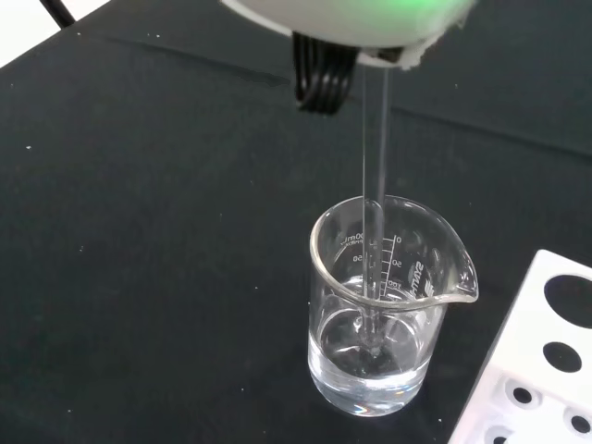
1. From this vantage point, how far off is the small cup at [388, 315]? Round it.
10 inches
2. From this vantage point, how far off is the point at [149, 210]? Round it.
16 inches
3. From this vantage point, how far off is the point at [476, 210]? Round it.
16 inches
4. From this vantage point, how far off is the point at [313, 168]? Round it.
17 inches
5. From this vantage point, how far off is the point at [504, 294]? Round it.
14 inches
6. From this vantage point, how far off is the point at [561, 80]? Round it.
21 inches
